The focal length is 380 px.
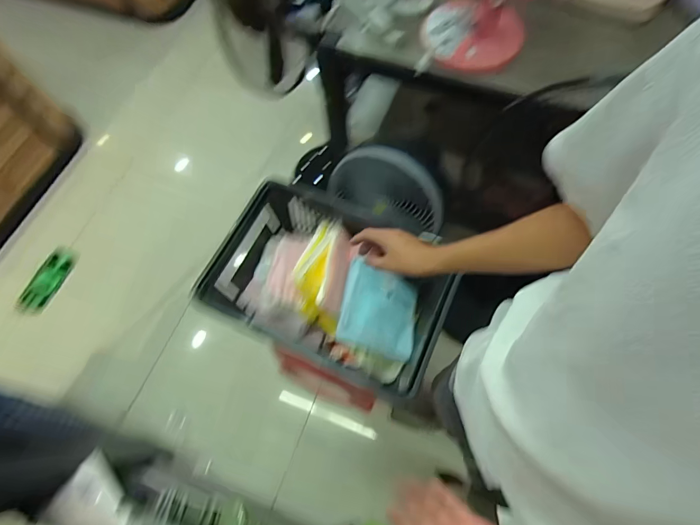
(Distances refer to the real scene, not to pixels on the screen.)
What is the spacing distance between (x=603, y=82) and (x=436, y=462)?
1296 mm

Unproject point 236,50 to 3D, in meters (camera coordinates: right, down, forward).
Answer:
(-0.307, -0.575, 1.043)

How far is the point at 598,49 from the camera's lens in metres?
0.831

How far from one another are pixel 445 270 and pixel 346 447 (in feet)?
3.618

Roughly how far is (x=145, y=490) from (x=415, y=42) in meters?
1.368

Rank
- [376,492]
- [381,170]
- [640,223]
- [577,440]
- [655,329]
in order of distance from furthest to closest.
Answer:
[376,492], [381,170], [577,440], [640,223], [655,329]

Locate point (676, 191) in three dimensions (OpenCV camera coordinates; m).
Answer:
(0.177, -0.038, 0.208)

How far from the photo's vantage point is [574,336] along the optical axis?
28.7 centimetres

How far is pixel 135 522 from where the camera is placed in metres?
0.827

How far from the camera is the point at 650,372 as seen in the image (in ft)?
0.708

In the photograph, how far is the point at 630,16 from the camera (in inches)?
33.36

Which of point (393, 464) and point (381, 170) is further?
point (393, 464)

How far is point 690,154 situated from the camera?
20.5cm

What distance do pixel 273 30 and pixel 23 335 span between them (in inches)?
71.79

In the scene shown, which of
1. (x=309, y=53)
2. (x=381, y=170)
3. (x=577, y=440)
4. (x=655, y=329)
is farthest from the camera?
(x=309, y=53)

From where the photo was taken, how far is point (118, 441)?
1.286 meters

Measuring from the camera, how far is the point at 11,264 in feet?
5.974

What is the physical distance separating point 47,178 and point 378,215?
1.913 metres

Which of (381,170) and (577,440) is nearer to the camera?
(577,440)

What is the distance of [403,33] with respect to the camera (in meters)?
0.830

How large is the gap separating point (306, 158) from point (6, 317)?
1.636 meters

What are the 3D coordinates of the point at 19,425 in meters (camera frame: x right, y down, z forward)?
(-0.727, 0.358, 0.845)
